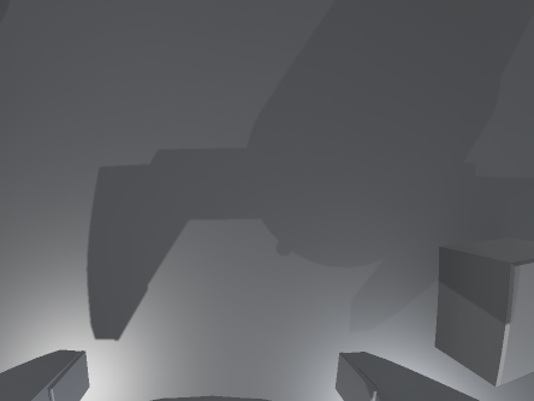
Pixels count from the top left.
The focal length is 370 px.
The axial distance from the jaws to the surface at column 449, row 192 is 2.0 centimetres.
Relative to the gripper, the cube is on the right.
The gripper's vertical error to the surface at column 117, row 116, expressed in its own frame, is 8.4 centimetres up.
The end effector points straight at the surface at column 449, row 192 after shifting 9.5 centimetres right and 6.1 centimetres up.
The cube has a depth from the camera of 9.2 centimetres.
